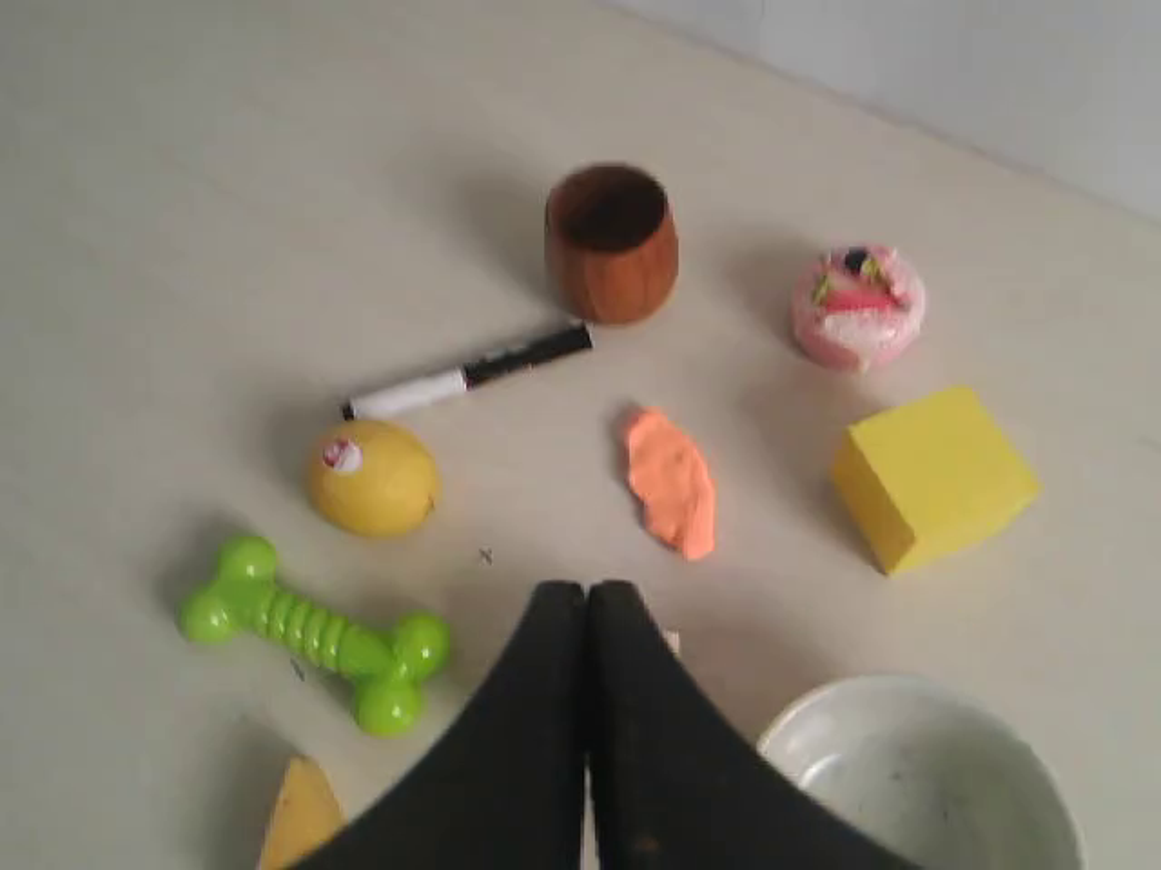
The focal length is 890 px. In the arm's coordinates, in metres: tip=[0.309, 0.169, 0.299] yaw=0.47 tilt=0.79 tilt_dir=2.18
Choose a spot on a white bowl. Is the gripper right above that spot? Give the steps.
White bowl: at (904, 760)
Spot straight below the gripper: (661, 759)
Offset right in the image ≈ 0.103 m
Offset up in the image ≈ -0.001 m
Image right, in the arm's axes = (cos(yaw), sin(yaw)) = (cos(0.47), sin(0.47)) = (0.892, 0.453)
Image up, in the arm's axes = (-sin(yaw), cos(yaw)) = (-0.453, 0.892)
Move = offset right * image right + offset up * image up = 0.103 * (0.892, 0.453) + (-0.001) * (-0.453, 0.892) = (0.092, 0.046) m
Goal = tip + move = (0.309, 0.169) + (0.092, 0.046) = (0.401, 0.215) m
Distance to move = sqrt(0.092^2 + 0.046^2) = 0.103 m
Lined up (within 0.02 m)? 0.103 >= 0.02, so no
